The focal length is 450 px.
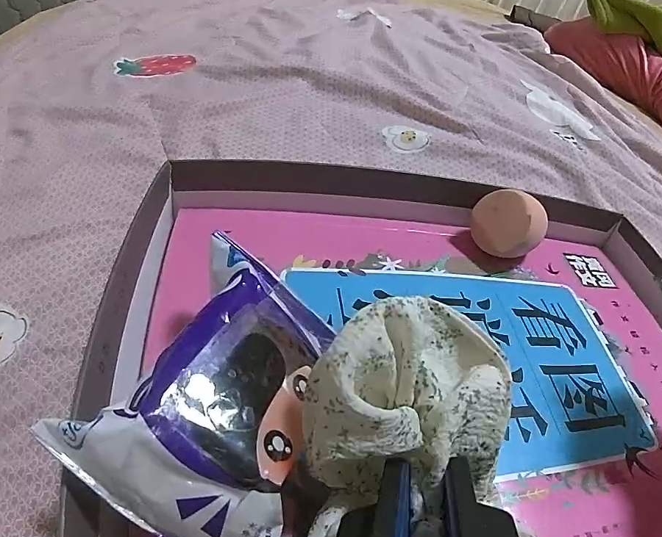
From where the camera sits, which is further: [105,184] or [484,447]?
[105,184]

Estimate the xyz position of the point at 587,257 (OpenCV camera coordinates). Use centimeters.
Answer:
(17.3, -1.3, 27.5)

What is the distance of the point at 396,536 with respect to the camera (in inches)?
3.04

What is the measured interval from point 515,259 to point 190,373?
210 mm

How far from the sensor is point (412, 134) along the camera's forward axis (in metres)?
0.334

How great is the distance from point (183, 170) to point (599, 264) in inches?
10.53

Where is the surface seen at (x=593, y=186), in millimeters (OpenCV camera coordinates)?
(214, -78, 330)

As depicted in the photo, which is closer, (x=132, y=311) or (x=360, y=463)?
(x=360, y=463)

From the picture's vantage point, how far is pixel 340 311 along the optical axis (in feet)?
0.651

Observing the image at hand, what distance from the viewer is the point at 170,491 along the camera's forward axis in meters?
0.092

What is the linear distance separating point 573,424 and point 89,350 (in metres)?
0.192

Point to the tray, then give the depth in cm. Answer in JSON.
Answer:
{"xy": [390, 184], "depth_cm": 25.3}

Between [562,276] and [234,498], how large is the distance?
23.3 centimetres

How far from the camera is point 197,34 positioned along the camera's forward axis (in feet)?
1.428

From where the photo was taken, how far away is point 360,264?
0.227 meters

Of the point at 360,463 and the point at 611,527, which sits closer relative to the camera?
the point at 360,463

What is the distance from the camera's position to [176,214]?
237mm

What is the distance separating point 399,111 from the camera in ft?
1.186
